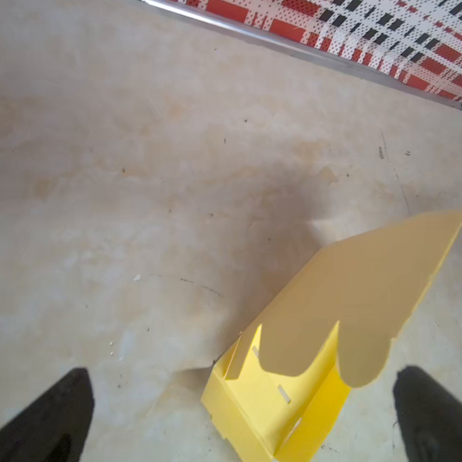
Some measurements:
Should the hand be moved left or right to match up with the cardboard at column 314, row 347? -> right
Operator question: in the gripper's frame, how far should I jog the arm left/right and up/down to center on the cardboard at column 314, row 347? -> right 2.0 inches; down 3.6 inches
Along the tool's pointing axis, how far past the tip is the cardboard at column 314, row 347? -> approx. 3.7 inches
